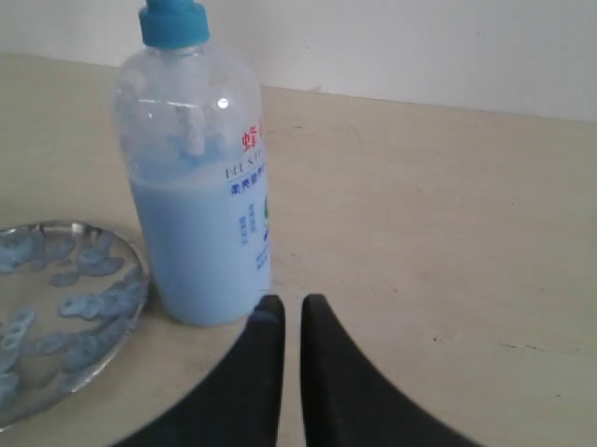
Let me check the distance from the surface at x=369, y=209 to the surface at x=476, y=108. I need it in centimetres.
25.5 cm

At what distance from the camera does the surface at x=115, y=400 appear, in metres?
0.284 m

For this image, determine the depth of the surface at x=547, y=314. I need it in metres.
0.323 m

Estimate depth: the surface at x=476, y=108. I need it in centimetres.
57.8 cm

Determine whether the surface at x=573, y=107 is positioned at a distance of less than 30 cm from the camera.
no

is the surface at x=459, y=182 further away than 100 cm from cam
no

